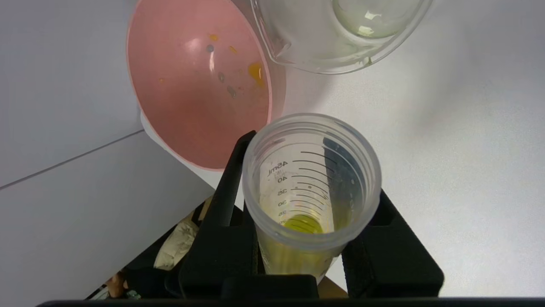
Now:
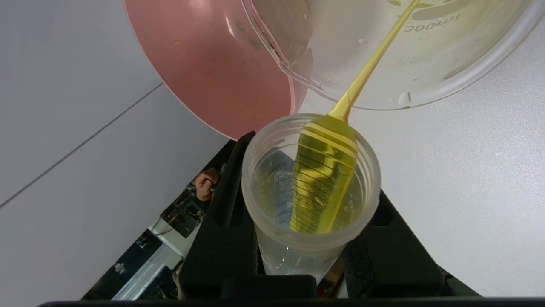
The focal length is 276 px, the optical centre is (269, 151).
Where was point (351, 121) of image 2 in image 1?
hidden
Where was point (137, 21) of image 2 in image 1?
[134, 53]
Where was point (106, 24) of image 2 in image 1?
[95, 63]
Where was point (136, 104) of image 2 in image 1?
[98, 150]
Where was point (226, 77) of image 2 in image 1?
[202, 117]
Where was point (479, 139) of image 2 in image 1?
[420, 171]
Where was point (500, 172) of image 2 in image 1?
[440, 203]
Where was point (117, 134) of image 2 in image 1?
[68, 178]
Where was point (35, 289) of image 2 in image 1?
out of view
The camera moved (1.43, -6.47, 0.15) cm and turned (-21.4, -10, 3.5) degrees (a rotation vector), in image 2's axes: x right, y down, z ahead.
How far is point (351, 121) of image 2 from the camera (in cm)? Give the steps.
Same point in image 1: hidden, so can't triangulate
Estimated depth ≈ 26.2 cm
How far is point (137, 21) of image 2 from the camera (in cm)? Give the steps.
Same point in image 1: (134, 53)
Lens distortion: small
With the camera's turn undone = (134, 53) rotated by (21.4, 10, -3.5) degrees = (157, -64)
Parallax in y = -64 − 21 = -85 px
Pixels from centre = -64 − 151 = -215 px
Depth = (focal length × move down − pixels from centre × move ahead) ÷ parallax = (276 × (-6.47) − (-215) × 0.15) ÷ (-85) = (-1785.72 − (-32.25)) ÷ (-85) = -1753.47 ÷ (-85) = 20.6 cm
